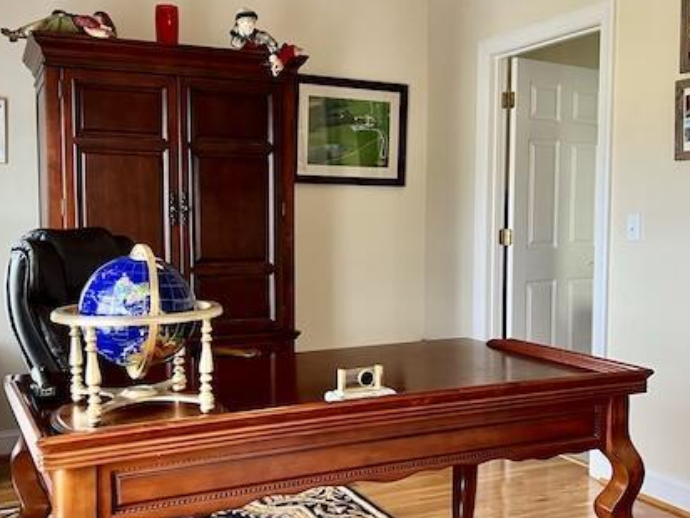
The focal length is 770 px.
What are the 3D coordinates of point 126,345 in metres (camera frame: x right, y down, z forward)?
(-0.40, 0.16, 1.41)

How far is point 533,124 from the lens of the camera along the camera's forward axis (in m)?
4.31

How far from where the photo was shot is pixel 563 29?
12.2 ft

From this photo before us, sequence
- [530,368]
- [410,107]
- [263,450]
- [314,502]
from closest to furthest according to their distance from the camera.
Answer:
[263,450] → [530,368] → [314,502] → [410,107]

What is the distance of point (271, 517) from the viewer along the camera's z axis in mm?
2980

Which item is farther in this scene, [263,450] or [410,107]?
[410,107]

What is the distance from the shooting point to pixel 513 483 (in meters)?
3.48

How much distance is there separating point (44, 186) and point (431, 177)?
2308 millimetres

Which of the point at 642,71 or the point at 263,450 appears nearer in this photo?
the point at 263,450

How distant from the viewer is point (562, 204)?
4.47 m

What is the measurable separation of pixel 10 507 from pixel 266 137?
1965 millimetres

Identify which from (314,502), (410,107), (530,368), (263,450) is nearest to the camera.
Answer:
(263,450)

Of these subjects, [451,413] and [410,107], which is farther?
[410,107]

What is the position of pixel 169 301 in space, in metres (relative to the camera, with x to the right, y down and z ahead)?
(-0.33, 0.08, 1.45)

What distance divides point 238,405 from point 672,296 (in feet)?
7.53

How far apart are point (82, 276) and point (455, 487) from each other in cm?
136

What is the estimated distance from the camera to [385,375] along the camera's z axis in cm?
184

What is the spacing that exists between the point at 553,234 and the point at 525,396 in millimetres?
2831

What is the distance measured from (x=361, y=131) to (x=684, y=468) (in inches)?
98.6

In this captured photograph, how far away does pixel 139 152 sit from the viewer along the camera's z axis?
3414 mm

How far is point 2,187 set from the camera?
3.72 meters

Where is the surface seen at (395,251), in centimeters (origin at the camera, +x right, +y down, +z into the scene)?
(31, -5, 476)

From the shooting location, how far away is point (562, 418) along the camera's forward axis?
1.83m
